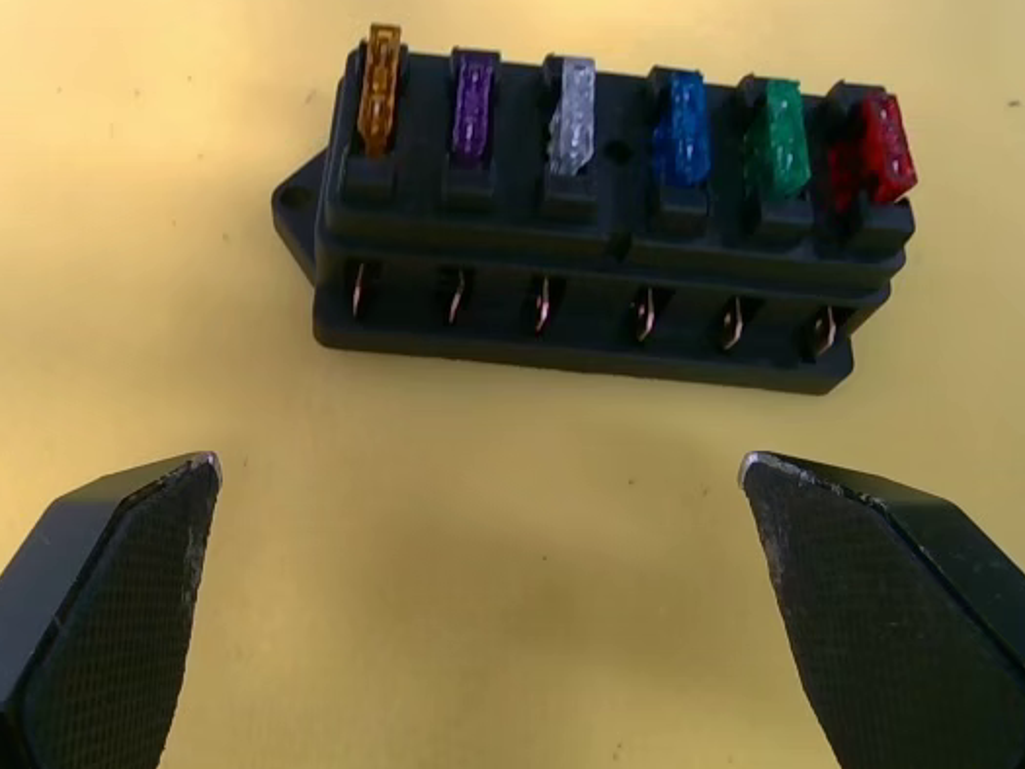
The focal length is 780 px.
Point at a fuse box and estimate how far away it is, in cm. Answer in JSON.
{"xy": [594, 244], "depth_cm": 11.4}
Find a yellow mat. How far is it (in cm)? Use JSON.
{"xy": [20, 186], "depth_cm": 14.5}
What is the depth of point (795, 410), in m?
0.13
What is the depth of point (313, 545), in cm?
11.8
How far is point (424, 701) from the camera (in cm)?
11.0
